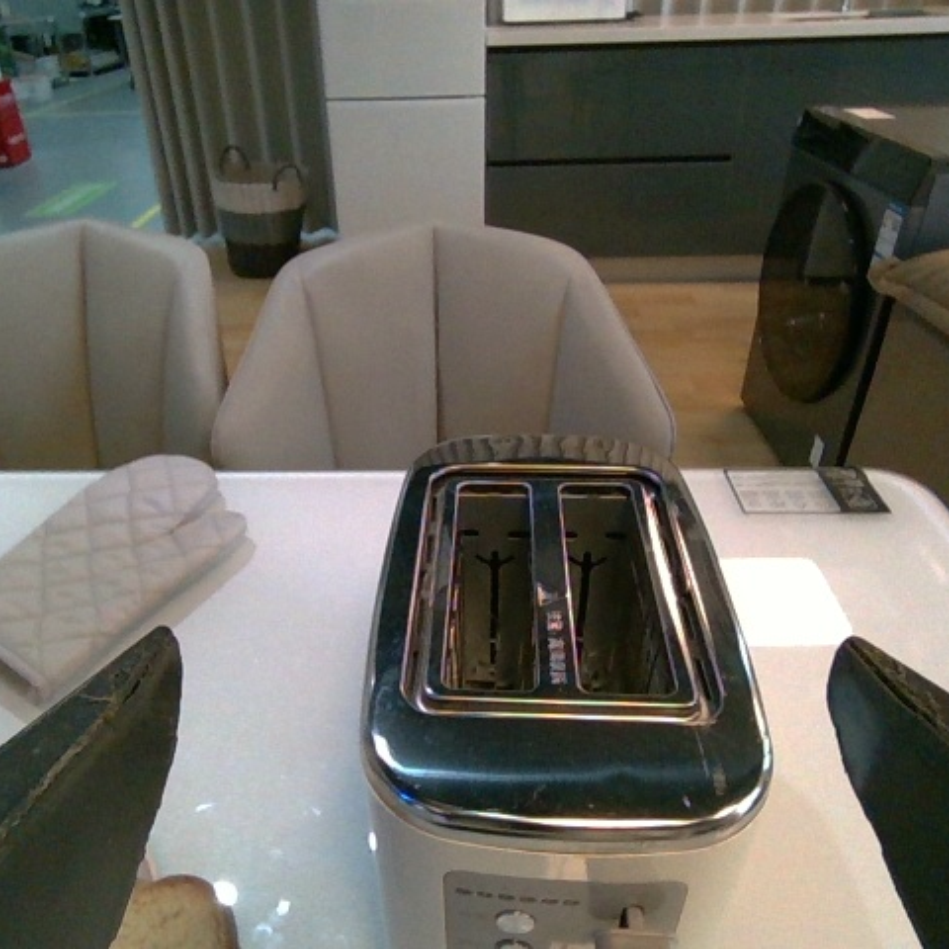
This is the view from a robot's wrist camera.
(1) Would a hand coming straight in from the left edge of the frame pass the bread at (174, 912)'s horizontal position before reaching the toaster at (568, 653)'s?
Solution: Yes
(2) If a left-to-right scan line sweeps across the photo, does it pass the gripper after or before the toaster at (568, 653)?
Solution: Before
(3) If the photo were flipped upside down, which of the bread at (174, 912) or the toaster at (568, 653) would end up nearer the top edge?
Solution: The bread
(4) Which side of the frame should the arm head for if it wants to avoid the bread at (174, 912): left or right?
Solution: Right
